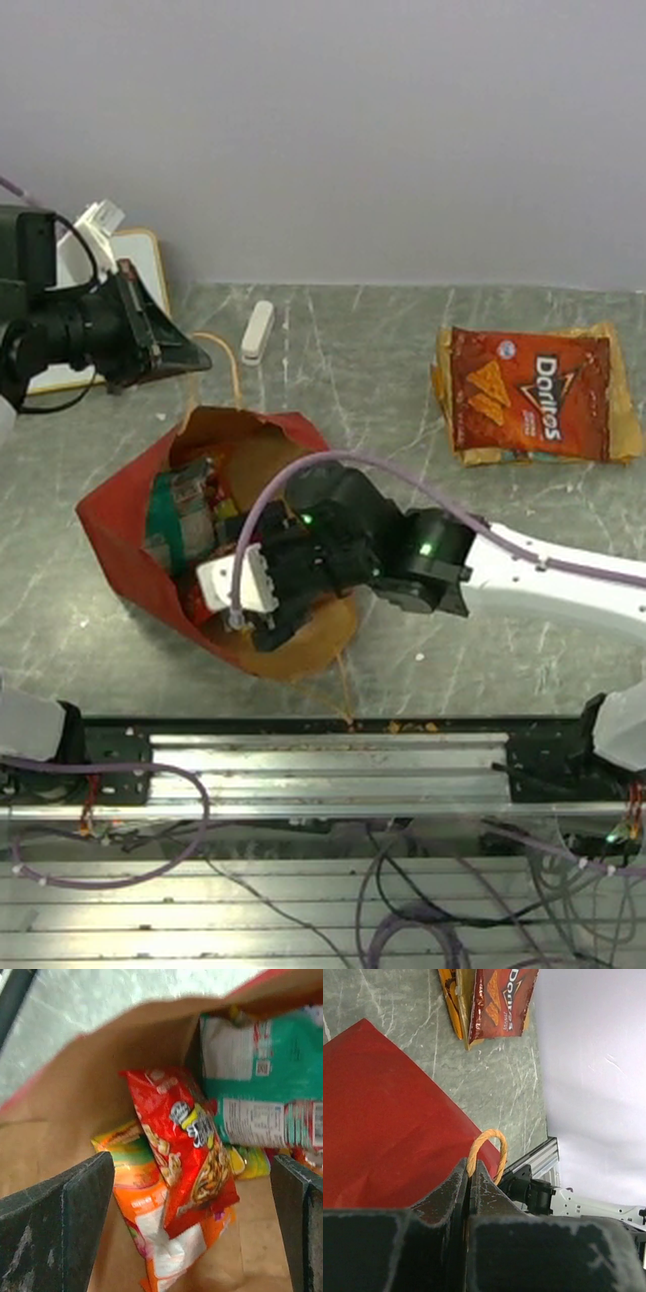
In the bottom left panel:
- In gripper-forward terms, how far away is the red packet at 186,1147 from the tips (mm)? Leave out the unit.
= 49
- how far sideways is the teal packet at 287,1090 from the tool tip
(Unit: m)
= right: 0.071
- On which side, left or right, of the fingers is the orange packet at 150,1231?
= left
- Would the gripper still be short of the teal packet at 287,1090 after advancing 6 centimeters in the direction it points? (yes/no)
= Yes
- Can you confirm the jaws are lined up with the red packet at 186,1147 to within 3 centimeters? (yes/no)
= No
